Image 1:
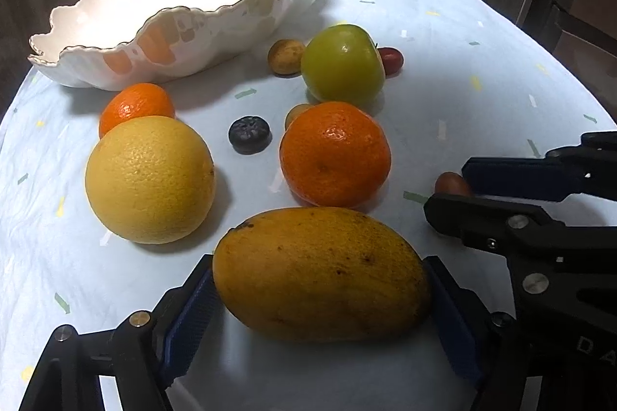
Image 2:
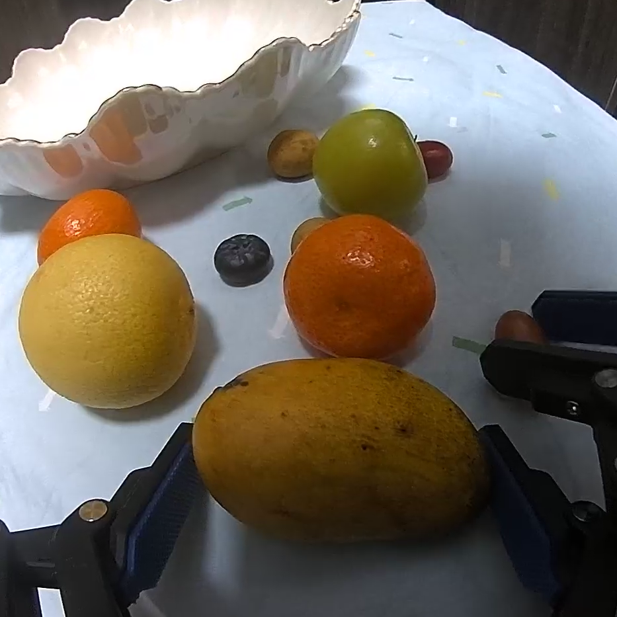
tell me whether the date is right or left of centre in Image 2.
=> right
